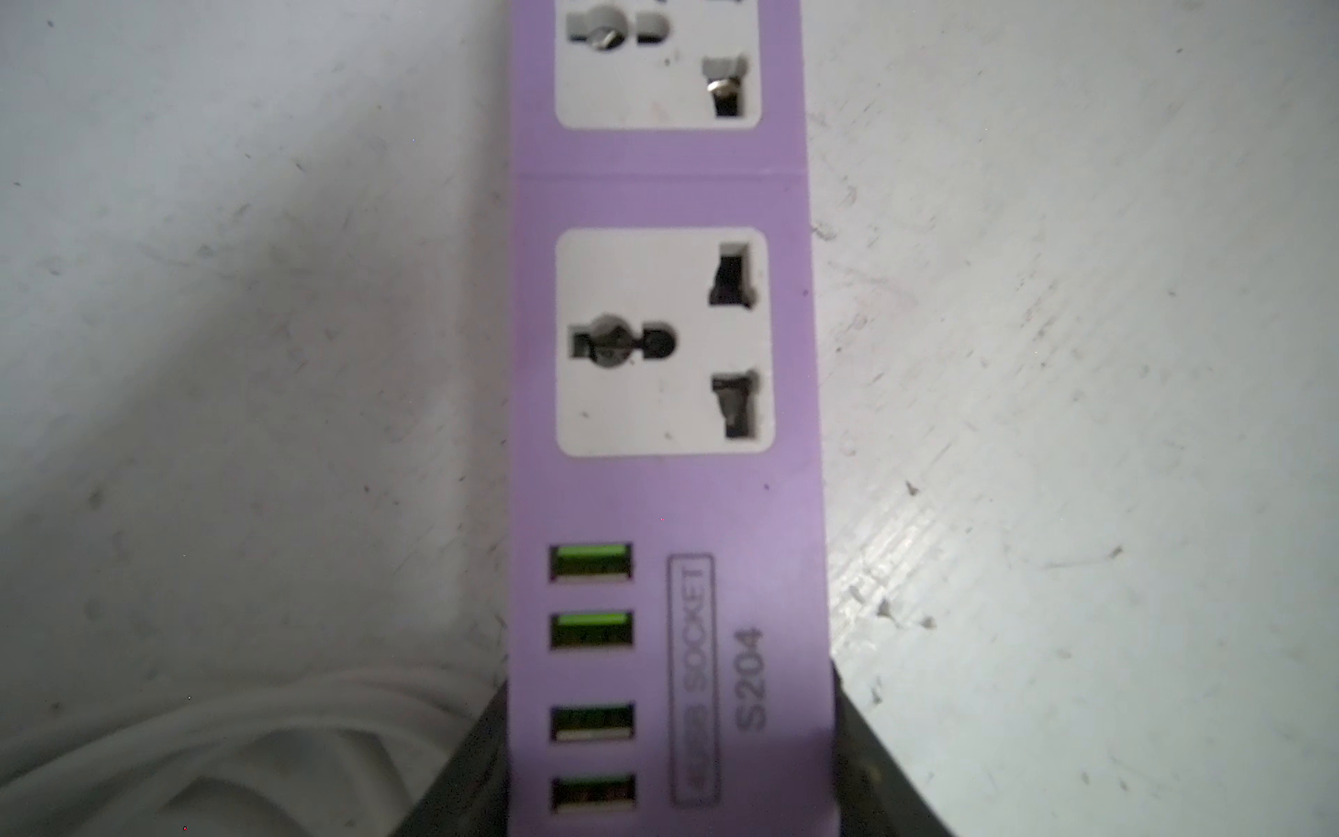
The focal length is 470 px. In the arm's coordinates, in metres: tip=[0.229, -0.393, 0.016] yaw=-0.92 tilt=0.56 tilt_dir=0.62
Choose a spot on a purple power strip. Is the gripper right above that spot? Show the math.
Purple power strip: at (722, 597)
Going straight down, the gripper lands at: (663, 680)
Error right in the picture ≈ 0.009 m
Error up in the picture ≈ 0.022 m
Picture right, in the arm's axes = (cos(yaw), sin(yaw)) = (cos(-0.92), sin(-0.92)) = (0.606, -0.796)
Picture up, in the arm's axes = (-sin(yaw), cos(yaw)) = (0.796, 0.606)
Move = error right × picture right + error up × picture up = 0.009 × (0.606, -0.796) + 0.022 × (0.796, 0.606) = (0.023, 0.006) m
Target = tip + move = (0.229, -0.393) + (0.023, 0.006) = (0.252, -0.387) m
Length of the move = √(0.023² + 0.006²) = 0.024 m
Lined up (within 0.02 m)? 0.024 ≥ 0.02, so no
